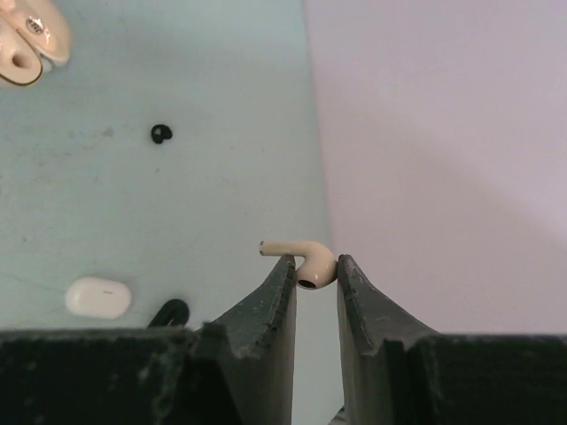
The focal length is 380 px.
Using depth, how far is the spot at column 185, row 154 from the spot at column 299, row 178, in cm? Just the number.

26

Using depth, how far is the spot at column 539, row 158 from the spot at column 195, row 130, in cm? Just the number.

51

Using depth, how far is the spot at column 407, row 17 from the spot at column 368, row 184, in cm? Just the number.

30

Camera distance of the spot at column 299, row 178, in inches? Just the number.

29

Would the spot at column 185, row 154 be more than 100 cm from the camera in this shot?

nope

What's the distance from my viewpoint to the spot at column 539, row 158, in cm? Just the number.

55

